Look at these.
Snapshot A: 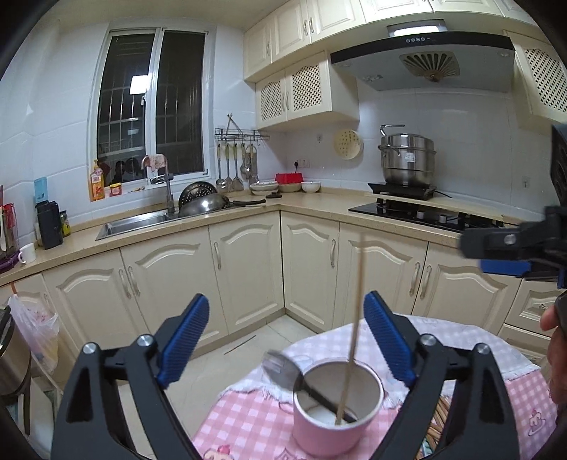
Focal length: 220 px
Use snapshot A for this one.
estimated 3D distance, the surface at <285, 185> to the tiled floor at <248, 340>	1.16 m
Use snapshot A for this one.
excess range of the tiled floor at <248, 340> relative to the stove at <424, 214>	0.50 m
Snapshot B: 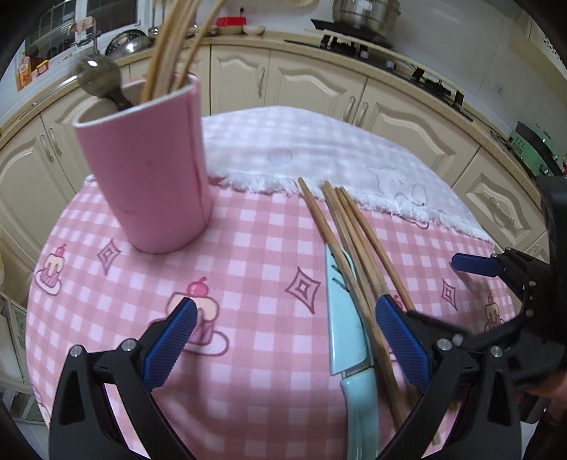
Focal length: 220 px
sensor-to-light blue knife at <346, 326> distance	0.13 m
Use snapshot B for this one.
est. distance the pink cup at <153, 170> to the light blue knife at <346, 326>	0.15 m
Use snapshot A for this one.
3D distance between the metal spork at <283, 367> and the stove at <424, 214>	0.83 m
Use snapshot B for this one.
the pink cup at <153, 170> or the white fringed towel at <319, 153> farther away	the white fringed towel
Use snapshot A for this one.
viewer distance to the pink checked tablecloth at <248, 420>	0.20 m
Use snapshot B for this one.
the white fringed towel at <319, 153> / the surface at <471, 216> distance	0.25 m
